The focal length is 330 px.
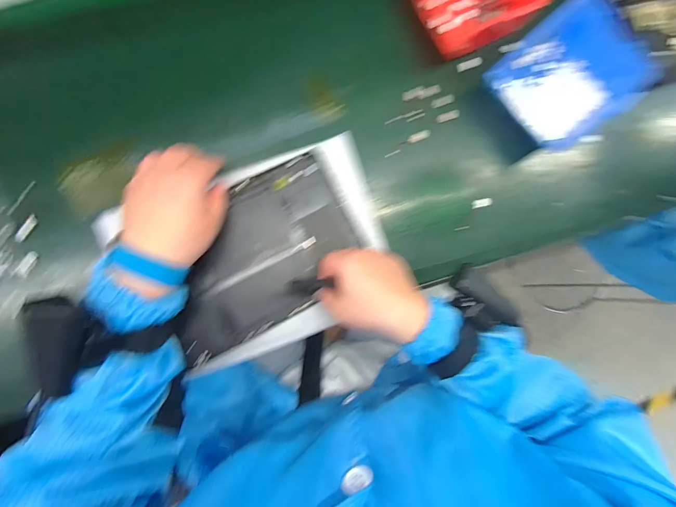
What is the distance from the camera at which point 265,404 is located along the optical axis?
44.0 centimetres

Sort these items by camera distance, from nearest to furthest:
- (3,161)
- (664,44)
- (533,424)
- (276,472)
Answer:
(276,472)
(533,424)
(3,161)
(664,44)

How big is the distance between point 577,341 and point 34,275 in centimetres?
143.9

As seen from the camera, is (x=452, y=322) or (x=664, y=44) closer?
(x=452, y=322)

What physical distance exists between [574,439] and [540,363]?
2.46 inches

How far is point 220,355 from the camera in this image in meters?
0.348

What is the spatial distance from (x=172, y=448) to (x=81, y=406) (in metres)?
0.109

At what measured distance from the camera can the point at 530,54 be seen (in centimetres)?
42.2

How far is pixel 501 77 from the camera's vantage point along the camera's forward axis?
0.418m

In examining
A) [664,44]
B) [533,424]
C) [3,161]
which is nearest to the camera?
[533,424]

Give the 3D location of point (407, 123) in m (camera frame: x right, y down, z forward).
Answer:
(0.085, -0.159, 0.406)

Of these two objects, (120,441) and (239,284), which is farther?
(239,284)

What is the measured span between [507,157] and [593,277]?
3.305ft

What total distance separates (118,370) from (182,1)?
1.270 ft

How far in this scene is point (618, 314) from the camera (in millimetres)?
1105

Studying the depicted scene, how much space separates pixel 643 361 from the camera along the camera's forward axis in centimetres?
112.6

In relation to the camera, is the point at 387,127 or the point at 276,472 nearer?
the point at 276,472

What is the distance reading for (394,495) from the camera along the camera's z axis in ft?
0.730

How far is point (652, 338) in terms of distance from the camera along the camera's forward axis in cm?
110.5

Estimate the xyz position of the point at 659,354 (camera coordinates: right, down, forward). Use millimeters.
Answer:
(1075, 338, 1113)

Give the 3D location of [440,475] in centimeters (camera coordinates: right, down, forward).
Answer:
(7.2, 15.5, 23.3)

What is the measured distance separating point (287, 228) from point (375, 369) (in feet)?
0.749

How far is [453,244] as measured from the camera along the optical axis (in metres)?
0.405
